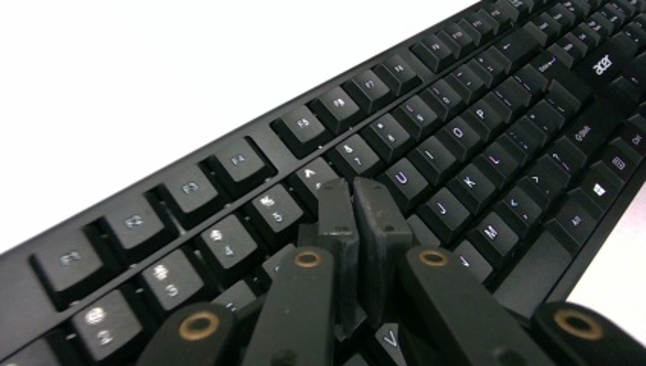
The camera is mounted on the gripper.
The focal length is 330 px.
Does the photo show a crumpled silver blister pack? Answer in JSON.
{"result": false}
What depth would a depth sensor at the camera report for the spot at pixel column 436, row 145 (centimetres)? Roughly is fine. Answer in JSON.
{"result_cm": 14}
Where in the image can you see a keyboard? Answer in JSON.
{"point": [473, 122]}
